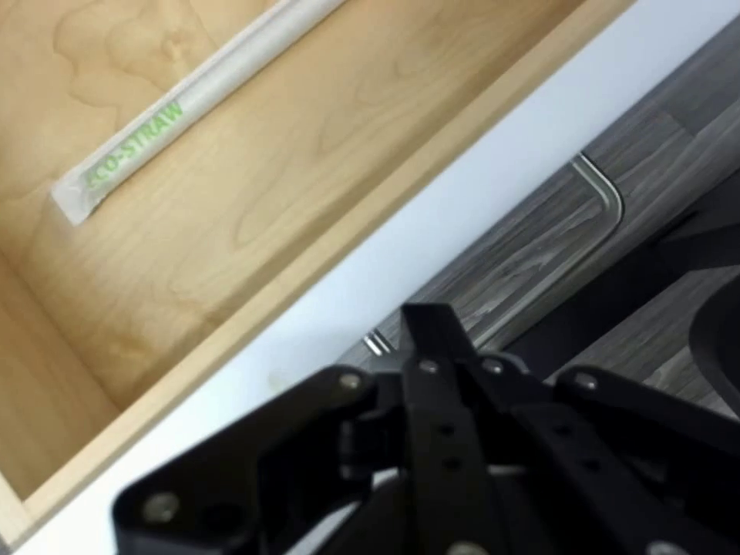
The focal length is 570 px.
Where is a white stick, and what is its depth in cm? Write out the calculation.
Pixel: (230, 58)
Endpoints: (182, 81), (208, 111)
Size in the image = √((208 - 182)² + (111 - 81)²) = 40 px
Real size ≈ 1.8 cm
Distance from the camera = focal length × real size / size in the image = 570 × 1.8 / 40 = 25.6 cm
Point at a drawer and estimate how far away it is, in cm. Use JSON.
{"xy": [45, 326], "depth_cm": 26.6}
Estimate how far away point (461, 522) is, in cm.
7.4
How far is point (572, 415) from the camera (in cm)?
10.1
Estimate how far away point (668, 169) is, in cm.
93.1
